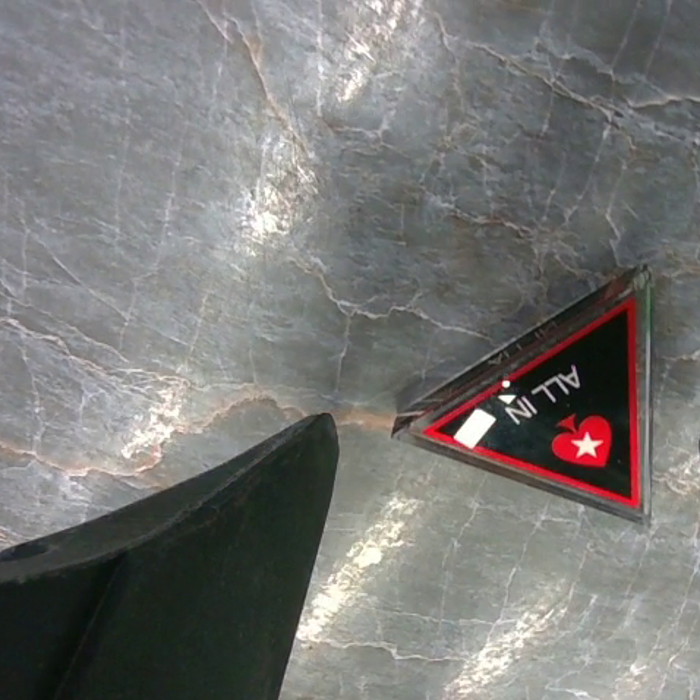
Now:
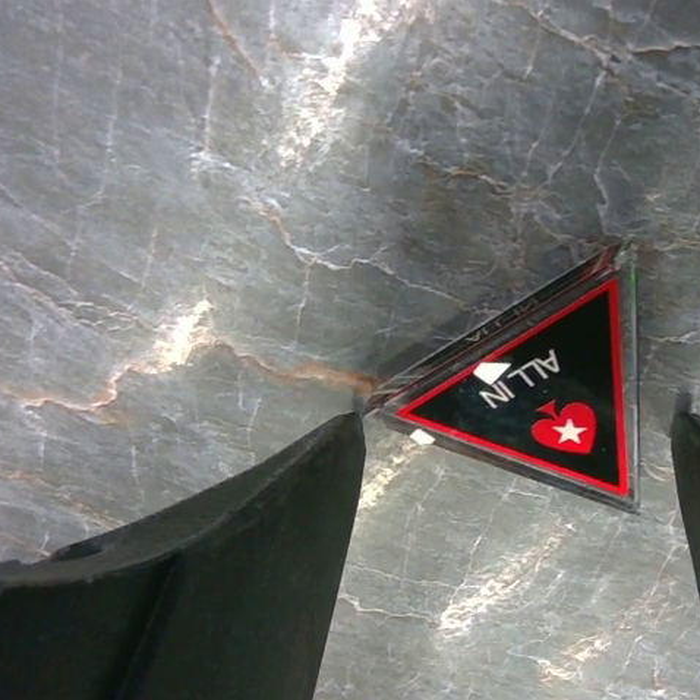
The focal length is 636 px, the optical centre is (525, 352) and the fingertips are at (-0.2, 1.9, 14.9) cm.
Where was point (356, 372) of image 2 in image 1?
[393, 414]
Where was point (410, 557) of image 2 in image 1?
[447, 596]
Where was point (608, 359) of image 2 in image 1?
[625, 374]
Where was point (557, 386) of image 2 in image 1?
[577, 401]
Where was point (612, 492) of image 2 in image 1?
[625, 505]
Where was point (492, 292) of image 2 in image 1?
[519, 327]
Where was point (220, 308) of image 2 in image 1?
[265, 363]
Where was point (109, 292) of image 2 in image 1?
[159, 357]
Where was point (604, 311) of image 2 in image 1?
[621, 330]
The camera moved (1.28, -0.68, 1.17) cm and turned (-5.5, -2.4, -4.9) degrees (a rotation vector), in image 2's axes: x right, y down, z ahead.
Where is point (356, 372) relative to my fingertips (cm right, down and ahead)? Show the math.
Same point in image 1: (393, 414)
Lens distortion: small
Corrected for the turn = (393, 414) rotated by (5.5, 2.4, 4.9) degrees = (419, 342)
Parallax in x = 419 - 356 = 63 px
Pixels from centre = 419 - 525 = -106 px
Depth = (focal length · move right - pixels from centre · move ahead) / parallax = (636 · 1.28 - (-106) · 1.17) / 63 = (814.08 - (-124.02)) / 63 = 938.1 / 63 = 14.9 cm
Right of the camera = (x - centre x) · depth / focal length = (356 - 525) · 14.9 / 636 = -4.0 cm
Down from the camera = (y - centre y) · depth / focal length = (372 - 352) · 14.9 / 636 = 0.5 cm
From the fingertips = (right, down, depth) - fingertips = (-4.0, 0.5, 14.9) - (-0.2, 1.9, 14.9) = (-3.8, -1.4, 0.0) cm
Between the fingers? maybe
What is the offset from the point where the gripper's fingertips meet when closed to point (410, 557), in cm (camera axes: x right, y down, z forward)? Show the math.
Same point in image 1: (447, 596)
Lens distortion: small
Corrected for the turn = (447, 596) rotated by (5.5, 2.4, 4.9) degrees = (459, 521)
Parallax in x = 459 - 410 = 49 px
Pixels from centre = 459 - 525 = -66 px
Depth = (focal length · move right - pixels from centre · move ahead) / parallax = (636 · 1.28 - (-66) · 1.17) / 49 = (814.08 - (-77.22)) / 49 = 891.3 / 49 = 18.2 cm
Right of the camera = (x - centre x) · depth / focal length = (410 - 525) · 18.2 / 636 = -3.3 cm
Down from the camera = (y - centre y) · depth / focal length = (557 - 352) · 18.2 / 636 = 5.9 cm
From the fingertips = (right, down, depth) - fingertips = (-3.3, 5.9, 18.2) - (-0.2, 1.9, 14.9) = (-3.1, 4.0, 3.3) cm
Between the fingers? no
